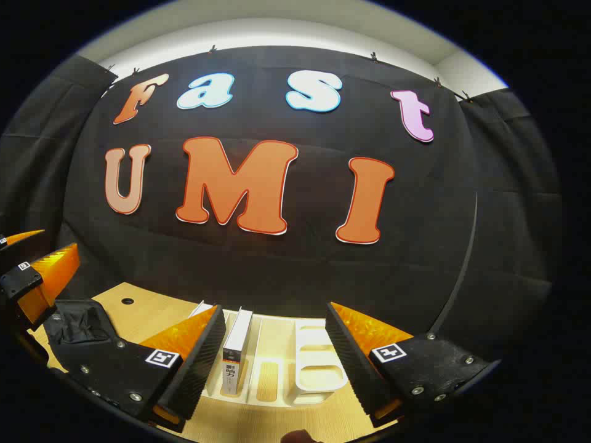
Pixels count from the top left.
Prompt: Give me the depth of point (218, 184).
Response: It's 22.5 in away.

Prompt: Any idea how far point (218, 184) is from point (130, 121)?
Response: Around 23.1 in.

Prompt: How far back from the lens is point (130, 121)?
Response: About 20.2 in.

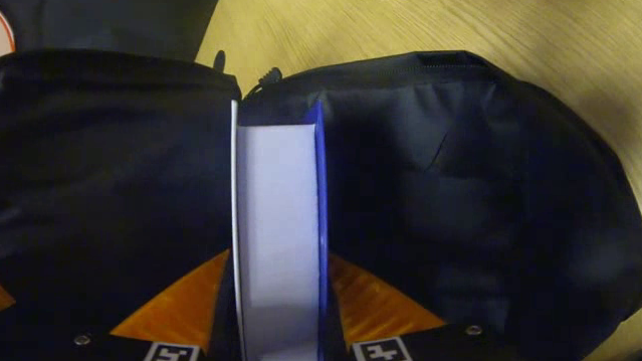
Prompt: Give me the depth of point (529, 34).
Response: It's 5.5 in away.

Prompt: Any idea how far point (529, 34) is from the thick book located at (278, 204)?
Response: Around 6.8 in.

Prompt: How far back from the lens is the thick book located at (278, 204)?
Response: About 4.9 in.

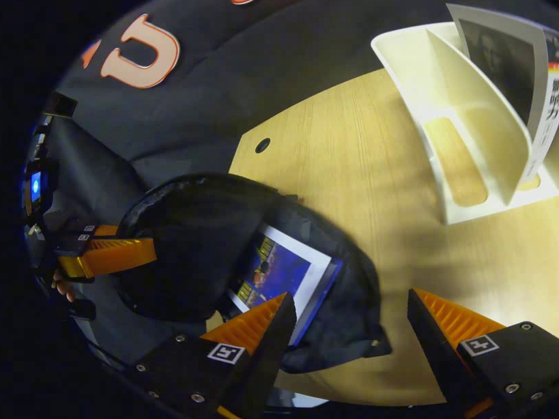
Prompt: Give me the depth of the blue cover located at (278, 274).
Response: It's 12.1 in away.

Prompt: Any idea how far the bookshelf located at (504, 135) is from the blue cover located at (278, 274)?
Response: Around 13.4 in.

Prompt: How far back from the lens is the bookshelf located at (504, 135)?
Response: About 4.3 in.

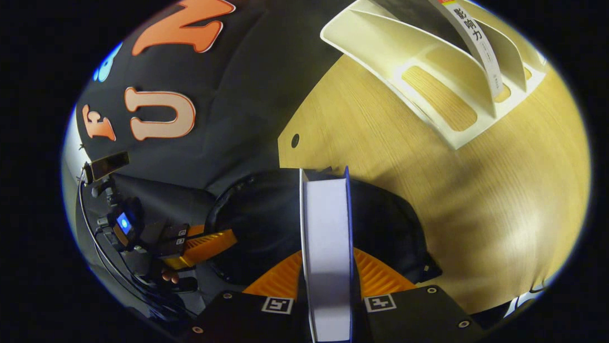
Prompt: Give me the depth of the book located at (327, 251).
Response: It's 4.4 in away.

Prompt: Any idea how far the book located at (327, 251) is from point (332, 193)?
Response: Around 1.9 in.

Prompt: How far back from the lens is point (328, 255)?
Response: About 4.4 in.

